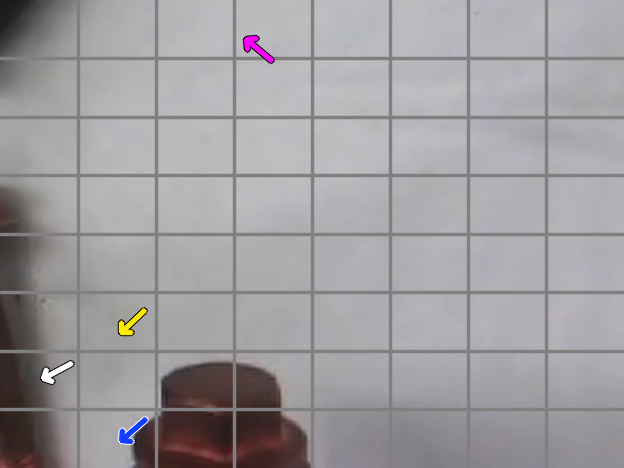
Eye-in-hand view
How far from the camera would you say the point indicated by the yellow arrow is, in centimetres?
~15.7 centimeters
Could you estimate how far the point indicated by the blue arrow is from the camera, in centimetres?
~15.8 centimeters
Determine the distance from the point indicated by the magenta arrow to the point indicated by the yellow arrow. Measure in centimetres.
~5.3 centimeters
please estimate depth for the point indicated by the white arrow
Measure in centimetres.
~15.8 centimeters
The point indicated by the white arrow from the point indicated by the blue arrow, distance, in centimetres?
~1.7 centimeters
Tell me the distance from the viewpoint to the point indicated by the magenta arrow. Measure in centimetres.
~15.4 centimeters
